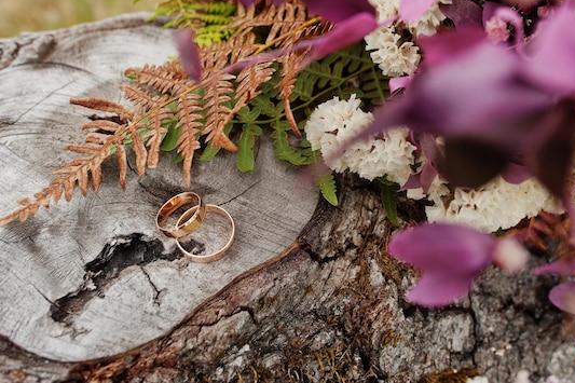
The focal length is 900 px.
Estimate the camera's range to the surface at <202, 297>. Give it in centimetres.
It's about 32.3 centimetres away.
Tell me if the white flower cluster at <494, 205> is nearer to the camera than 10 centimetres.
No.
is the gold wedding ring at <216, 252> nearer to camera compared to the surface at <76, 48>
Yes.
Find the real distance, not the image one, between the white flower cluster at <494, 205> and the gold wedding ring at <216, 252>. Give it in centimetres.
10.1 centimetres or so.
